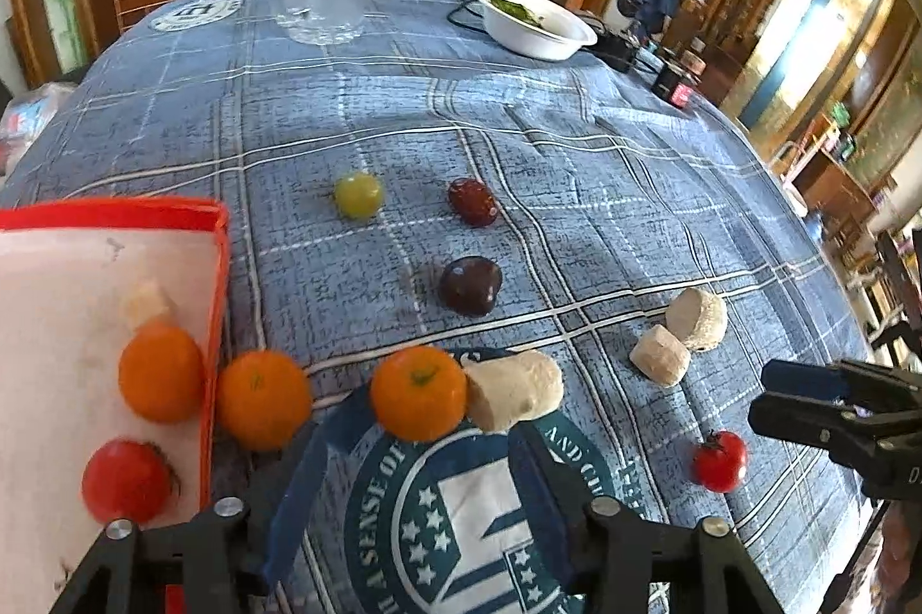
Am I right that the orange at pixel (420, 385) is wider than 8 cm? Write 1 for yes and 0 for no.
0
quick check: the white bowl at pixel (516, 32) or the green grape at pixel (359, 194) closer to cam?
It's the green grape.
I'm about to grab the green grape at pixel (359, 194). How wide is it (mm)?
The green grape at pixel (359, 194): about 26 mm.
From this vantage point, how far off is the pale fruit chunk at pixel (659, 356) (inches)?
Estimated at 7 in.
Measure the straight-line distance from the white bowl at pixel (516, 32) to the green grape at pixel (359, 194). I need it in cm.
Close to 32 cm.
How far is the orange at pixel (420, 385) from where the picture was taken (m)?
Approximately 0.13 m.
